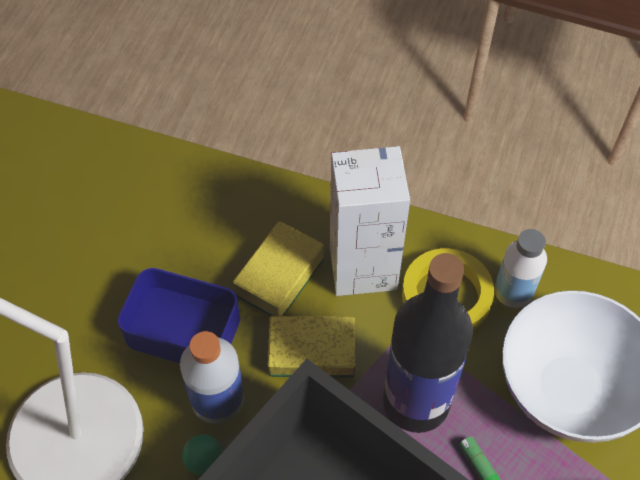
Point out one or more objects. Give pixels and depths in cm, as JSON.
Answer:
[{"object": "sponge", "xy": [311, 343], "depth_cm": 108.1}]

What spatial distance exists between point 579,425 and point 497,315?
6.27 inches

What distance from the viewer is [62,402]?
105.7 centimetres

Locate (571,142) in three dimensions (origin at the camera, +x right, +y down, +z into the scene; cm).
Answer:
(64.5, -25.0, 244.9)

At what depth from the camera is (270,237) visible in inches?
45.16

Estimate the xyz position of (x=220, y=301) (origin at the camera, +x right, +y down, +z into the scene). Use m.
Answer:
(-0.118, 0.073, 1.130)

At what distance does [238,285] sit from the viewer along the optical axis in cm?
111.5

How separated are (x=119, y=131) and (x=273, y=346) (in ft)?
1.29

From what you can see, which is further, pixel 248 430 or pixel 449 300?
pixel 248 430

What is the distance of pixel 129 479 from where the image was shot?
1.03m

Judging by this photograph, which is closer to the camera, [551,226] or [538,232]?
[538,232]

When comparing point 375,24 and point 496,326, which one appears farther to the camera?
point 375,24

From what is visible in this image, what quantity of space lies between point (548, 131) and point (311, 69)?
0.65 metres

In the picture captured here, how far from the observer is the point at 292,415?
3.282 ft

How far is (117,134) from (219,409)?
43.7 cm

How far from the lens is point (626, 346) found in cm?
108.0

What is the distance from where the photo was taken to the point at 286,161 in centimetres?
241.8

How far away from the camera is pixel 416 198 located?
7.741 feet
